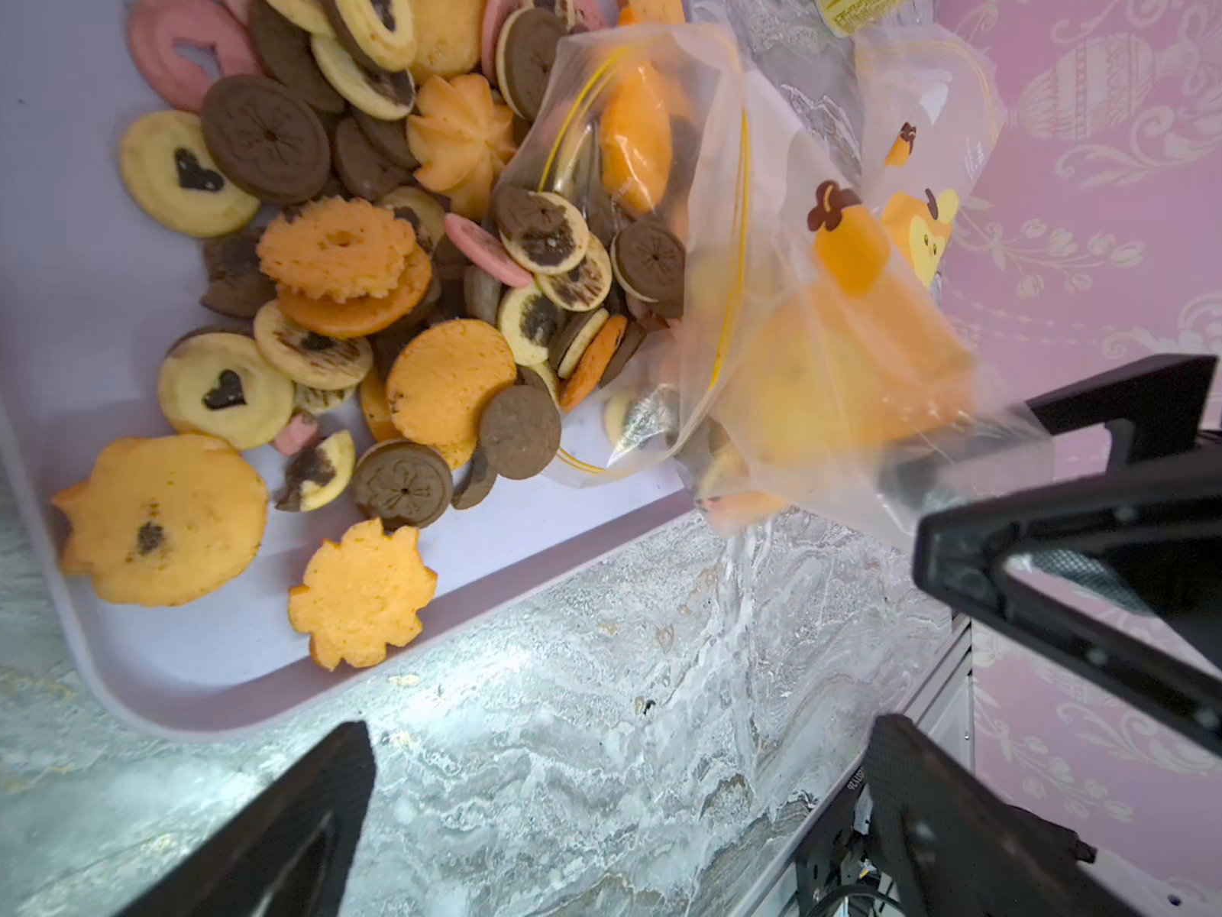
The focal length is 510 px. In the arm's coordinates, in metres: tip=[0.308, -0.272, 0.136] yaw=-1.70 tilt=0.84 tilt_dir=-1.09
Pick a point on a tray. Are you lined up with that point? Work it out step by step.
Tray: pixel (71, 284)
Where the gripper would land if lowered straight down: (412, 606)
Gap right in the picture ≈ -0.078 m
Gap up in the picture ≈ 0.090 m
Picture right, in the arm's axes = (cos(yaw), sin(yaw)) = (cos(-1.70), sin(-1.70)) = (-0.129, -0.992)
Picture up, in the arm's axes = (-sin(yaw), cos(yaw)) = (0.992, -0.129)
Move = gap right * picture right + gap up * picture up = -0.078 * (-0.129, -0.992) + 0.090 * (0.992, -0.129) = (0.099, 0.066) m
New position = tip + move = (0.308, -0.272) + (0.099, 0.066) = (0.407, -0.206) m
Distance to move = sqrt(0.099^2 + 0.066^2) = 0.119 m
Lined up (within 0.02 m)? 0.119 >= 0.02, so no
